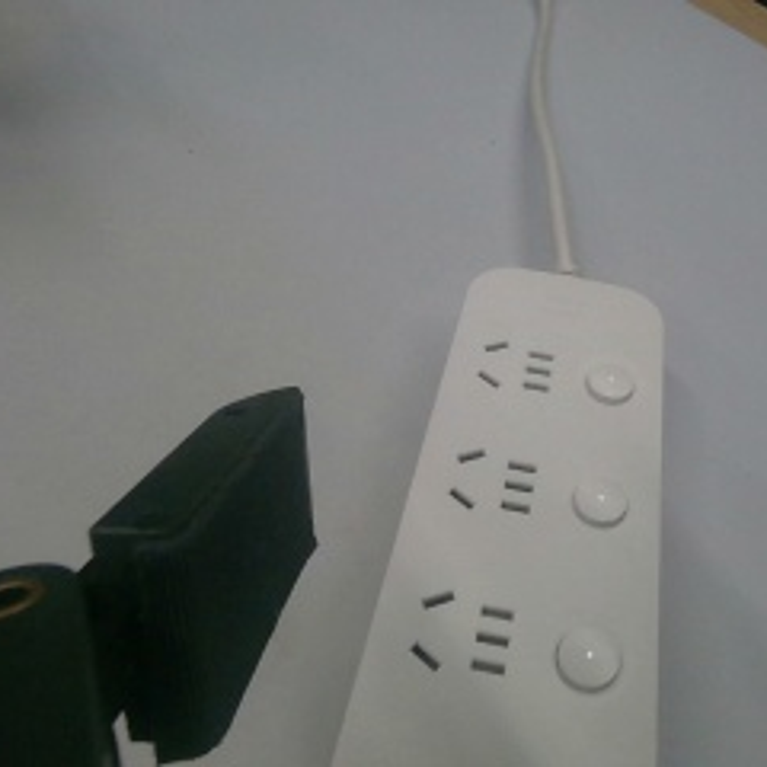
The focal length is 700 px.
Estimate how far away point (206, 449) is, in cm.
8.1
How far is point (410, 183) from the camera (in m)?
0.321
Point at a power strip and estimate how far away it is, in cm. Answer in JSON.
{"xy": [509, 663], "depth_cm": 15.6}
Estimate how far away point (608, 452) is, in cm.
19.6
